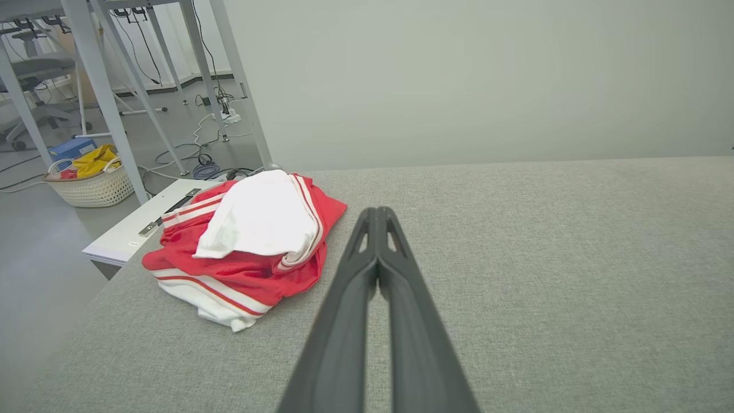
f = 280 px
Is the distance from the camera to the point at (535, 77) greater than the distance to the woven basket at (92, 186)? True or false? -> False
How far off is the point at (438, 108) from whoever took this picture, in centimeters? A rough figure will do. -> 61 cm
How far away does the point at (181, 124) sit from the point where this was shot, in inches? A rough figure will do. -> 73 in
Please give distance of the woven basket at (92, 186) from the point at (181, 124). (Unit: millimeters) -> 990 mm
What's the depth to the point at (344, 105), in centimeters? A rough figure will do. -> 62 cm
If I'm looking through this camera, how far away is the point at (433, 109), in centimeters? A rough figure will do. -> 61 cm
